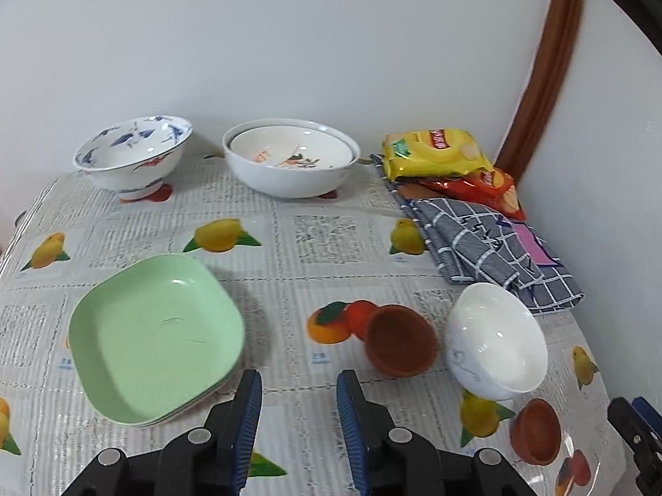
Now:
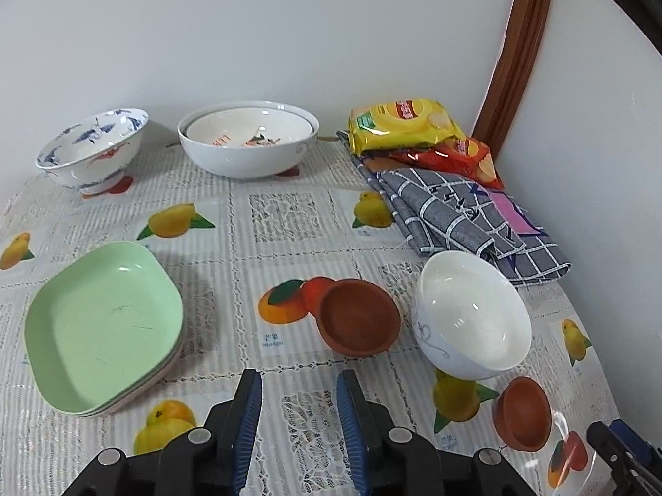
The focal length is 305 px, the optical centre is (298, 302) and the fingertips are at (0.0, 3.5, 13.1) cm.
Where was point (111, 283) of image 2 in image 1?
[161, 295]
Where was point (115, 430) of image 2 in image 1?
[165, 440]
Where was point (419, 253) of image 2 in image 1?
[450, 281]
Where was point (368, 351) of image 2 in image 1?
[408, 372]
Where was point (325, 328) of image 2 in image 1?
[371, 350]
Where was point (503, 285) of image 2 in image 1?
[525, 315]
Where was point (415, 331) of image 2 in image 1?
[448, 355]
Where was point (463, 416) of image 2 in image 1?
[485, 433]
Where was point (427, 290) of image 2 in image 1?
[460, 317]
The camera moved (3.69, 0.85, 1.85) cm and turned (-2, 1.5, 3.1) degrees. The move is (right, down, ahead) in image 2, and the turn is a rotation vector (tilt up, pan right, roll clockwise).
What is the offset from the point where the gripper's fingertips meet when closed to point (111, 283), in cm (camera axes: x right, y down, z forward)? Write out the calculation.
In image 1: (161, 295)
Lens distortion: too large to triangulate
Estimated depth ~ 24.2 cm
Right of the camera ~ -17.2 cm
Down from the camera ~ -1.7 cm
From the fingertips = (right, down, depth) - fingertips = (-17.2, -1.7, 24.2) - (0.0, 3.5, 13.1) = (-17.2, -5.2, 11.1) cm
Between the fingers? no
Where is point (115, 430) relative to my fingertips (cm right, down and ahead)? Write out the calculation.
In image 1: (165, 440)
Lens distortion: too large to triangulate
Estimated depth ~ 18.8 cm
Right of the camera ~ -14.1 cm
Down from the camera ~ 9.9 cm
From the fingertips = (right, down, depth) - fingertips = (-14.1, 9.9, 18.8) - (0.0, 3.5, 13.1) = (-14.1, 6.4, 5.7) cm
Between the fingers? no
